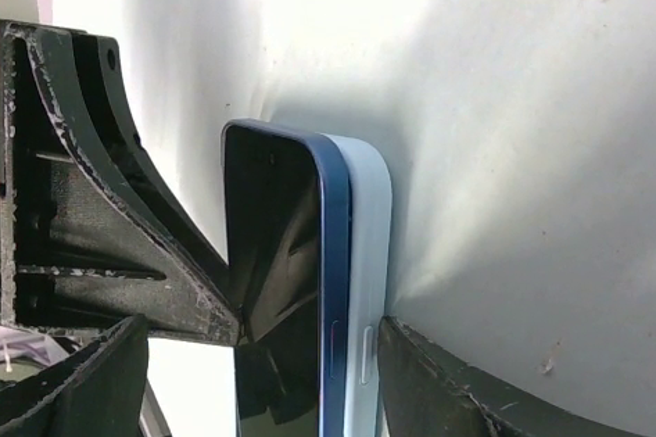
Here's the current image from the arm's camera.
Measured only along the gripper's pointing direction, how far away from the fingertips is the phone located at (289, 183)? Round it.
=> 0.03 meters from the fingertips.
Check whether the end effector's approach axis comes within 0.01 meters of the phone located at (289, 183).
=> no
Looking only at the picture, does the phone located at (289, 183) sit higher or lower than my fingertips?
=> The phone located at (289, 183) is higher in the picture.
